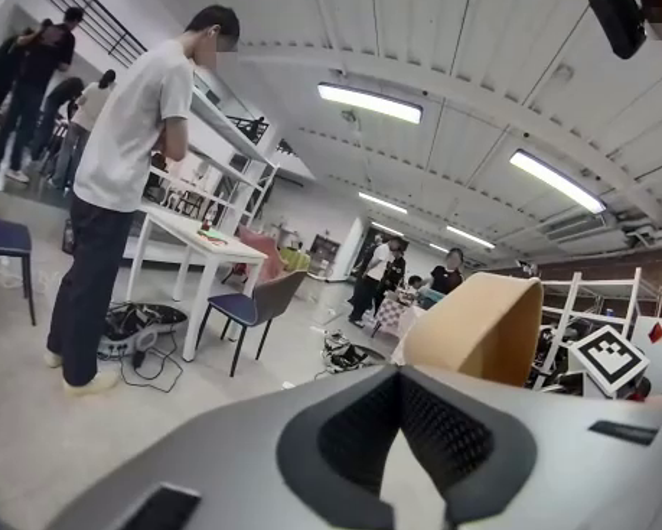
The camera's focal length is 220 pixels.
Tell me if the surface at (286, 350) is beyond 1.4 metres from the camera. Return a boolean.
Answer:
true
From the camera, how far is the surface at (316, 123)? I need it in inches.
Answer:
127.1 inches
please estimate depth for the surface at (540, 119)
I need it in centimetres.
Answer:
108.9 centimetres
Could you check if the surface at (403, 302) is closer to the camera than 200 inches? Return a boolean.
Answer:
true
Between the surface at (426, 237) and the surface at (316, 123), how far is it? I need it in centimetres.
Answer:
313.5 centimetres
